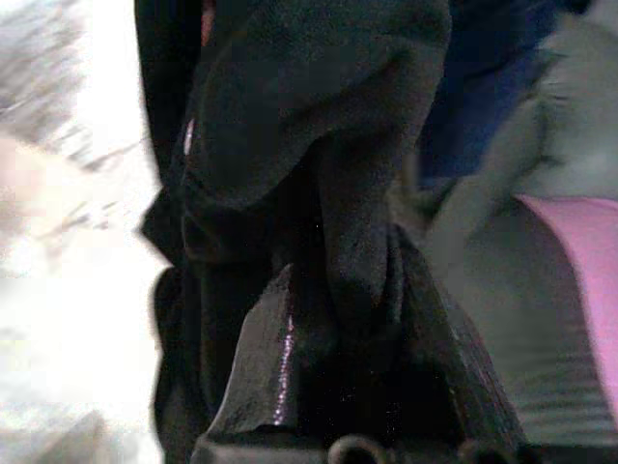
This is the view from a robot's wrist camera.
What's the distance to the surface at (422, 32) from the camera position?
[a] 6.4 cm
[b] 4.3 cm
a

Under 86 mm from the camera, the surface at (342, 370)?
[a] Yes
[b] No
a

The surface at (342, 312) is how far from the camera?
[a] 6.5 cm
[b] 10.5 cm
a

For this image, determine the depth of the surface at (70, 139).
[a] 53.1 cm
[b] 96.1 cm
b

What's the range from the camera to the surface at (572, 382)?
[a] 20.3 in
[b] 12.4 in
a

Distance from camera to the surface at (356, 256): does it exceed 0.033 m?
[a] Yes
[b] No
a

